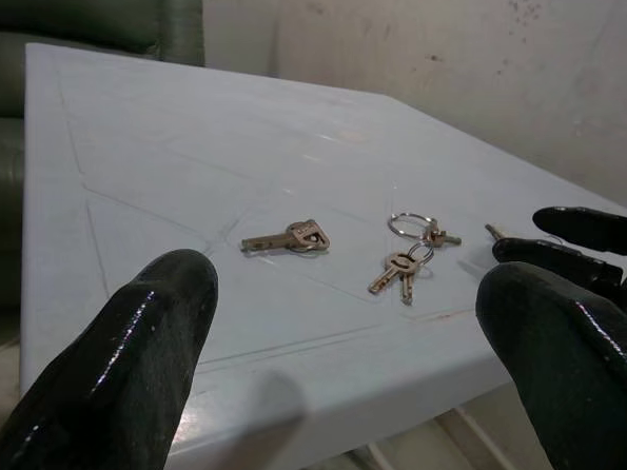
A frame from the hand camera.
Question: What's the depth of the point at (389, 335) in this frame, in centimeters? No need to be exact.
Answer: 22 centimeters

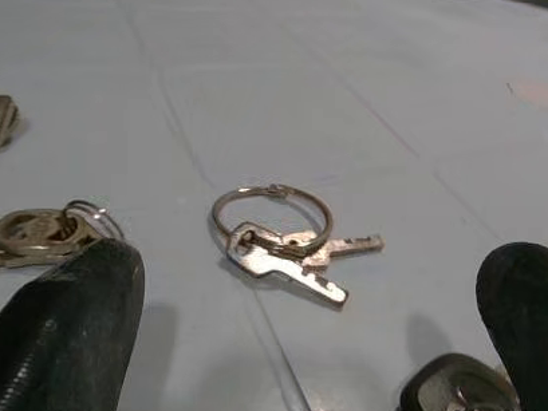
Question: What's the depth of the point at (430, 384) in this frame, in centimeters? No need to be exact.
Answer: 13 centimeters

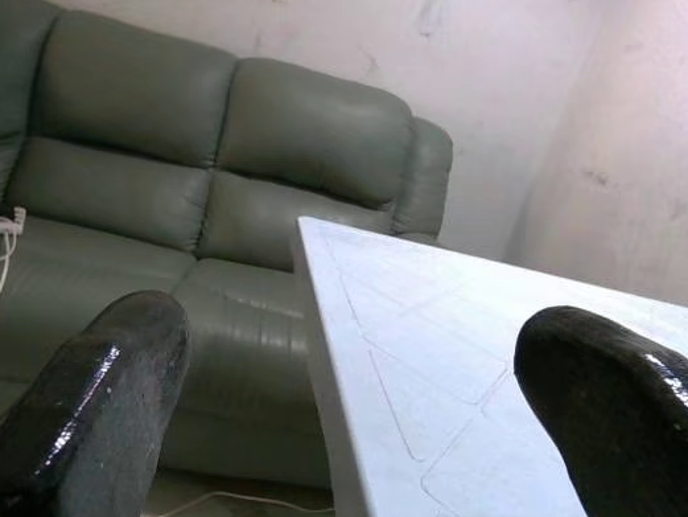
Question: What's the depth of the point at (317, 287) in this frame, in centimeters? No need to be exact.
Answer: 53 centimeters

